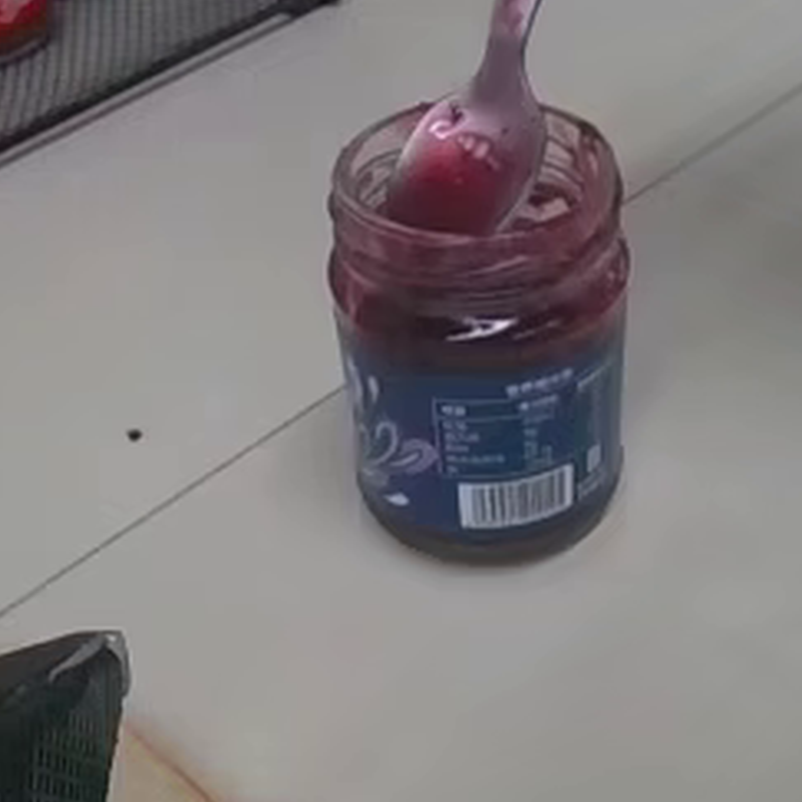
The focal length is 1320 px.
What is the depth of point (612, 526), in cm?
28.6
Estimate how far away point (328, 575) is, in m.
0.281
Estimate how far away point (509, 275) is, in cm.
23.1
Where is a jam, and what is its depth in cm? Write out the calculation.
Position in the image: (480, 344)
Edge pixels: (341, 333), (622, 333)
Apparent span = 622 − 341 = 281 px
Real span ≈ 5.3 cm
Depth = focal length × real span ÷ apparent span = 1320 × 5.3 ÷ 281 = 24.9 cm
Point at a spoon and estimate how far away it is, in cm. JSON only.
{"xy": [473, 153], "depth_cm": 23.2}
